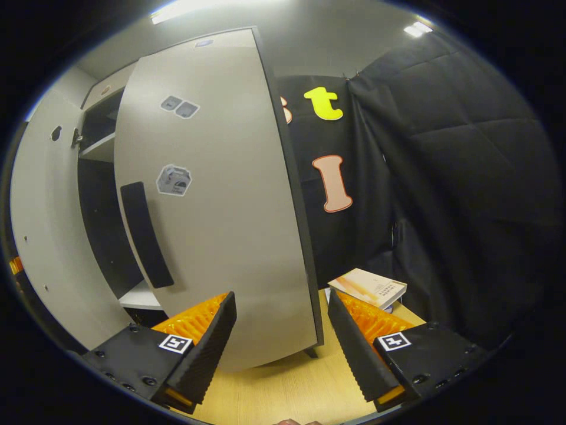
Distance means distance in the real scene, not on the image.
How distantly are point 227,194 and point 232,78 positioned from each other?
0.22 meters

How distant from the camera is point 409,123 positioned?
60.5 cm

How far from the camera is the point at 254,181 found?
0.26 m

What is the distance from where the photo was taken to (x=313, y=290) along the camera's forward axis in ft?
1.01

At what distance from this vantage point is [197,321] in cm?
9.0

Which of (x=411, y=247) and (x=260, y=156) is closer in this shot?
(x=260, y=156)

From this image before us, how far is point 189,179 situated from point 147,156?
75 millimetres

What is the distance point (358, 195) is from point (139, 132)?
97.5 cm

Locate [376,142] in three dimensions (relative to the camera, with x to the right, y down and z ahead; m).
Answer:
(0.522, -0.445, 0.890)

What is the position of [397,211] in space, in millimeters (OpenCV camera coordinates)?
(632, -9, 902)

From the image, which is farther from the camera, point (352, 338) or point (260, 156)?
point (260, 156)

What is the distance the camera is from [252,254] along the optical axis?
263 mm

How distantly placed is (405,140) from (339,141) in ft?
1.14

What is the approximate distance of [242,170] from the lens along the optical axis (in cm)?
24.8

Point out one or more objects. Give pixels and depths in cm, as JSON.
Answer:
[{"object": "shelves", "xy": [138, 298], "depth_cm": 31.7}]

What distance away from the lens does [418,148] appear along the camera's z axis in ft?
2.01

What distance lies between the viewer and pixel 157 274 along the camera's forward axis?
199 mm

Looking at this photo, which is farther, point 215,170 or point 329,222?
point 329,222
